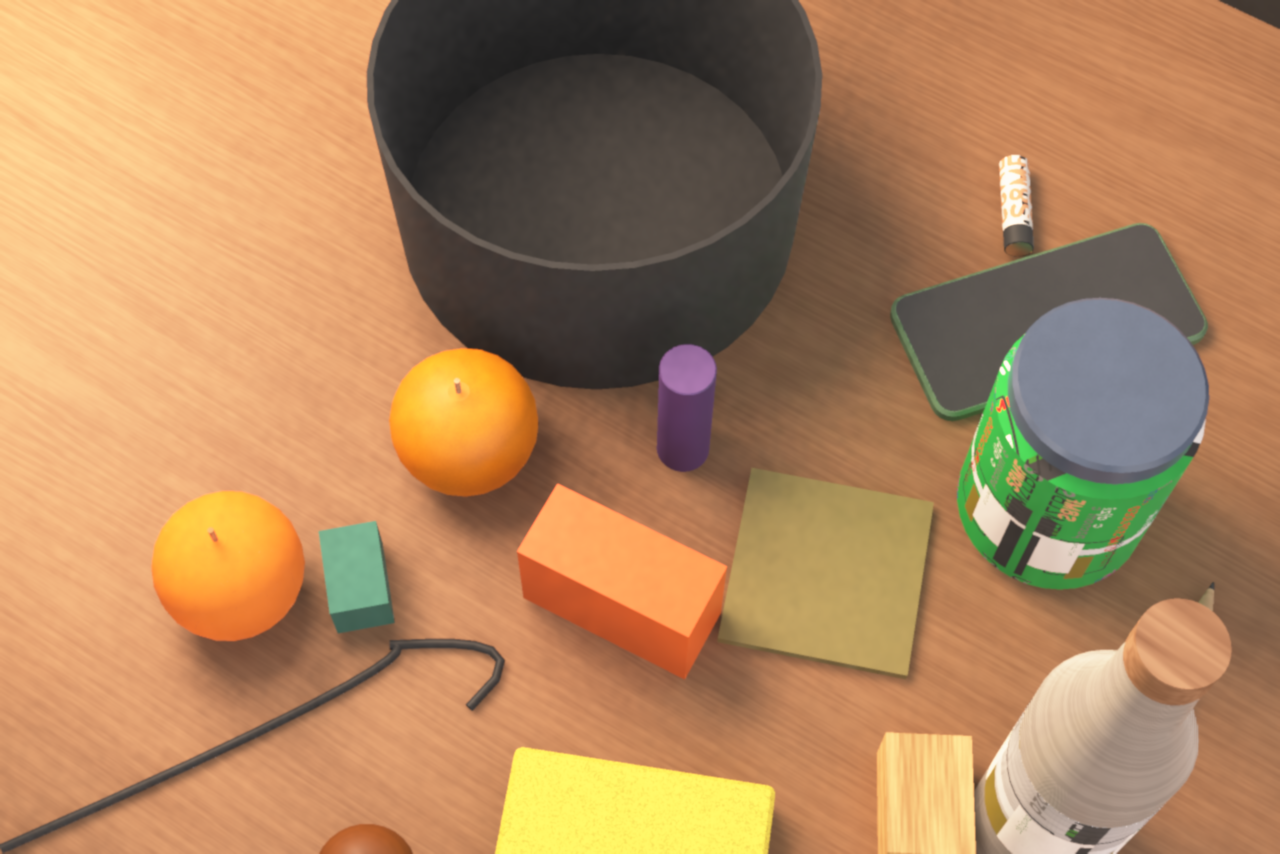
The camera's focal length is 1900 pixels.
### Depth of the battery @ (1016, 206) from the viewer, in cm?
92.2 centimeters

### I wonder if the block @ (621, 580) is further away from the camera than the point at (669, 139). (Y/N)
N

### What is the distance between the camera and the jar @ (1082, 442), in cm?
74.3 centimeters

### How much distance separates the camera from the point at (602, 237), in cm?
92.5 centimeters

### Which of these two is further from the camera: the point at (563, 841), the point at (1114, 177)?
The point at (1114, 177)

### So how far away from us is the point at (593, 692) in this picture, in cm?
82.9 centimeters

